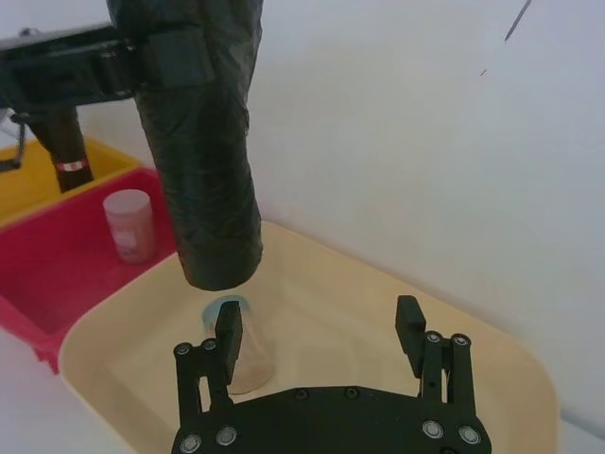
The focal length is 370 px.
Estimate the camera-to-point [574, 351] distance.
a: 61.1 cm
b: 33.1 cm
b: 33.1 cm
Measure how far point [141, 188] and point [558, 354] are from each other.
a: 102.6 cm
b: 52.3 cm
b: 52.3 cm
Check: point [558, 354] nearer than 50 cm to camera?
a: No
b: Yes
b: Yes
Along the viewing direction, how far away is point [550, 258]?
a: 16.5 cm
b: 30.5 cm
b: 30.5 cm
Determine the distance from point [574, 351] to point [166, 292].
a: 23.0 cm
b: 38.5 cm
b: 38.5 cm
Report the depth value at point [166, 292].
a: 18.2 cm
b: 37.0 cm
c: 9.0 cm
b: 37.0 cm
